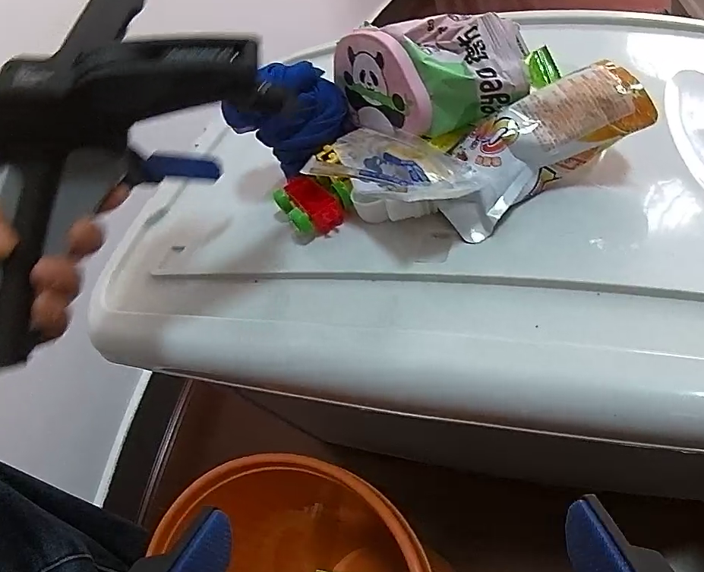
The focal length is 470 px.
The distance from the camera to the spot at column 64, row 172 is 180 mm.
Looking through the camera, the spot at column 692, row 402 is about 148 mm away.
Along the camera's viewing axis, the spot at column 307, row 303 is 270 mm out.
